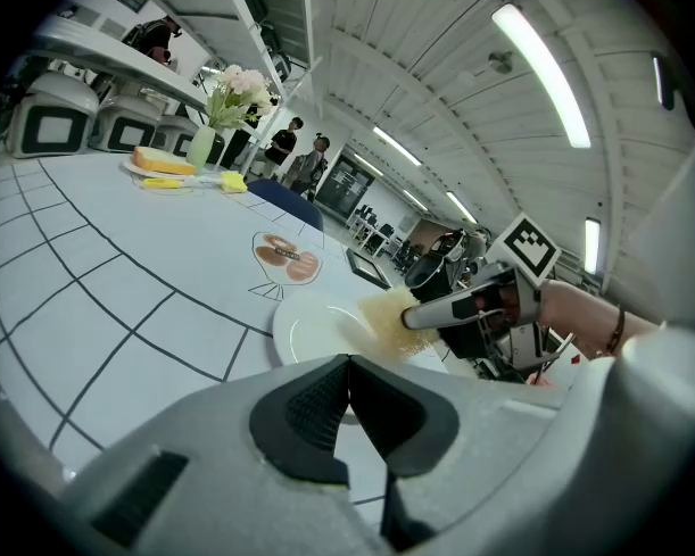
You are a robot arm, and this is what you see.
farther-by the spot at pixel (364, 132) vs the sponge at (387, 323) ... 3.3 meters
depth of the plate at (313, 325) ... 0.2 meters
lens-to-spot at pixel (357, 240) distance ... 4.5 meters
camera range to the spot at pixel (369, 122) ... 3.1 meters
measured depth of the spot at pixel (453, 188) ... 3.6 meters
